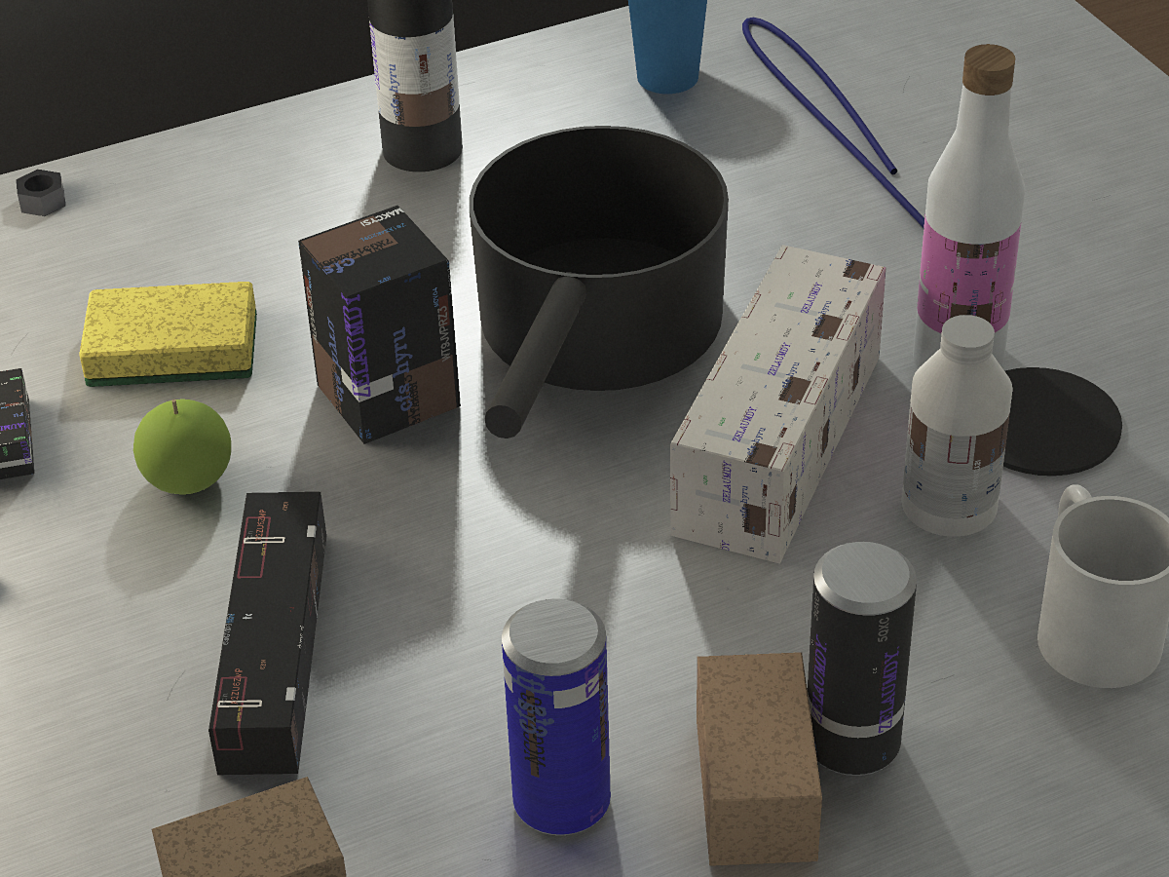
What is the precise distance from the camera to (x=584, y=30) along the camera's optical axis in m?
1.85

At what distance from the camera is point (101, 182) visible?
5.620 feet

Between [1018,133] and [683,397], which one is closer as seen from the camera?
[683,397]

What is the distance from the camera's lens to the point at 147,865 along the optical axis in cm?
123.7

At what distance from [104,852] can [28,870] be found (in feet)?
0.13

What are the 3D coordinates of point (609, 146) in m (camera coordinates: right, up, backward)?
(0.017, 0.200, -1.590)

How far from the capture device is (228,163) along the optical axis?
172.8 centimetres

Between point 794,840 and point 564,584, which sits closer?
point 794,840

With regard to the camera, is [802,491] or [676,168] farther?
[676,168]

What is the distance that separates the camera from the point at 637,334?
1.49 meters

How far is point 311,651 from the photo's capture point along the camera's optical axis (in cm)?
134.3

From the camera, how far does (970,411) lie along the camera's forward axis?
4.418 feet

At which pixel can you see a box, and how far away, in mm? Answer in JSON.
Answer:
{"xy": [269, 635], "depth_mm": 1309}

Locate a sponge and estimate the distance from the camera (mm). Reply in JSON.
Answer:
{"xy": [169, 334], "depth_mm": 1531}

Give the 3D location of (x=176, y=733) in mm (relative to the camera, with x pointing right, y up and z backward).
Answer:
(-229, -166, -1307)

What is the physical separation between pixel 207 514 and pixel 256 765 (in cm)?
21.8

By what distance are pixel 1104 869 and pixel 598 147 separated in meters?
0.62

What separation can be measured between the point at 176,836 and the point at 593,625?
9.09 inches

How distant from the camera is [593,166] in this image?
1600 millimetres
